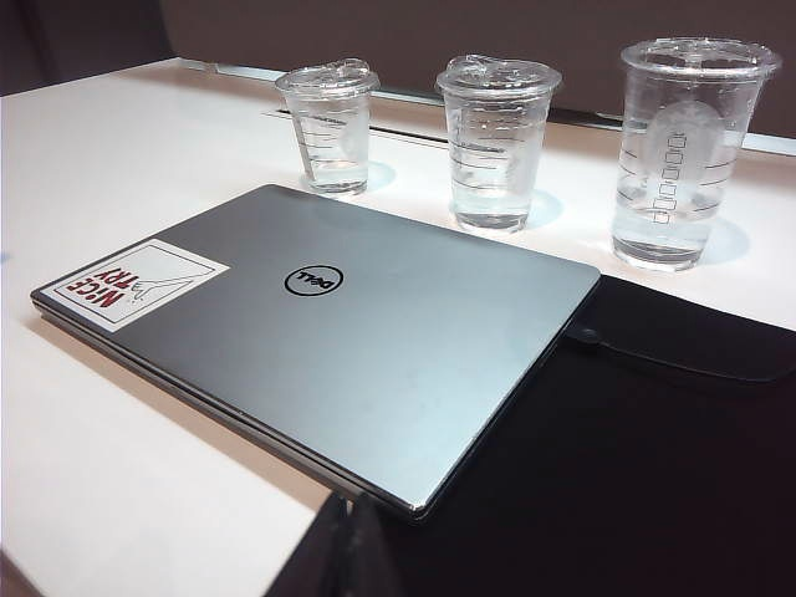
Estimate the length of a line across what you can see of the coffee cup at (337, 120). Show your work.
Actual size: about 12.3 cm
Edges: (321, 64), (359, 192)
Size in the image = sqrt((359 - 321)^2 + (192 - 64)^2) = 134 px
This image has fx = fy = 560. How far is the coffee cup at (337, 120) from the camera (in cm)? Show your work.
Distance from the camera = focal length * actual size / size in the image = 560 * 12.3 / 134 = 51.4 cm
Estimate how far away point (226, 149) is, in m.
0.687
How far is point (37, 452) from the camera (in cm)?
29.0
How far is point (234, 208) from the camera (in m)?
0.489
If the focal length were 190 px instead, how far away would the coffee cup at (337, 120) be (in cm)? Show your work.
Distance from the camera = focal length * actual size / size in the image = 190 * 12.3 / 134 = 17.4 cm
